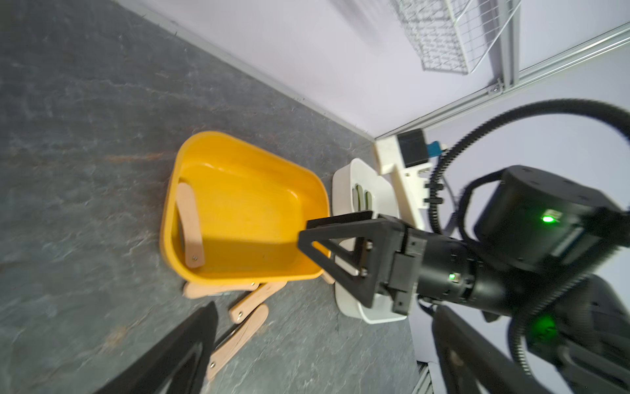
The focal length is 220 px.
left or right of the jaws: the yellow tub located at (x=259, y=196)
Left.

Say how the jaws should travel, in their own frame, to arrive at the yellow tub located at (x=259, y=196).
Left: 9.6 cm, down: 8.1 cm, forward: 26.6 cm.

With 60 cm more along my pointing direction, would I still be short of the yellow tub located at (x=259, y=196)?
No.

